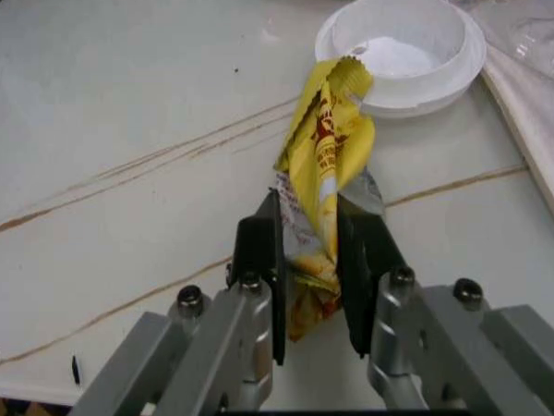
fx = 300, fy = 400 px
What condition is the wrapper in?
Crumpled and twisted
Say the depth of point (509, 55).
about 180 millimeters
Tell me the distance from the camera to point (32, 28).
about 339 millimeters
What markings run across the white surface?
Thin, uneven brown streaks run across it.
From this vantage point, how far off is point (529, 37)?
about 185 millimeters
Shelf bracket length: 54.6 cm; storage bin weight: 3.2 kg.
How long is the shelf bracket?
The shelf bracket is 54.6 cm long.
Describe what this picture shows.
A robot gripper holds a crumpled yellow wrapper over a white surface with brown streaks, with a round white plastic object behind it.
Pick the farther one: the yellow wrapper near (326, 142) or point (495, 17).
point (495, 17)
